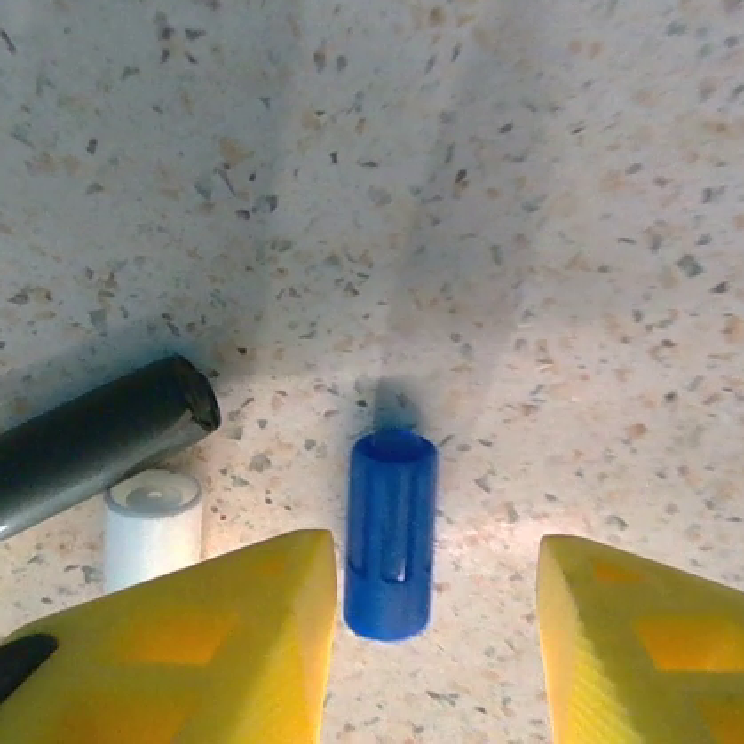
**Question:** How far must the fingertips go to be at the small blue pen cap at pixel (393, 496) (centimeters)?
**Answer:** The separation between the fingertips and the small blue pen cap at pixel (393, 496) measures 2.2 centimetres.

